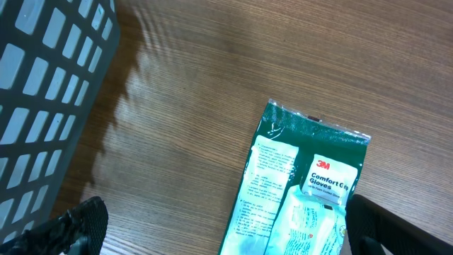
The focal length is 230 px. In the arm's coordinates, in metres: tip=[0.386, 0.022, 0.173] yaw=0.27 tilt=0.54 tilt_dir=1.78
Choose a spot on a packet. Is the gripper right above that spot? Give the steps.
Packet: pixel (304, 163)
Spot straight below the gripper: (220, 168)
Error right in the picture: about 0.099 m
Error up in the picture: about 0.008 m
Picture right, in the arm's axes = (cos(yaw), sin(yaw)) = (cos(0.27), sin(0.27)) = (0.964, 0.267)
Picture up, in the arm's axes = (-sin(yaw), cos(yaw)) = (-0.267, 0.964)
Move = error right * picture right + error up * picture up = 0.099 * (0.964, 0.267) + 0.008 * (-0.267, 0.964) = (0.093, 0.034) m
Goal = tip + move = (0.386, 0.022) + (0.093, 0.034) = (0.479, 0.056) m
Distance to move = sqrt(0.093^2 + 0.034^2) = 0.099 m
Lined up (within 0.02 m)? 0.099 >= 0.02, so no
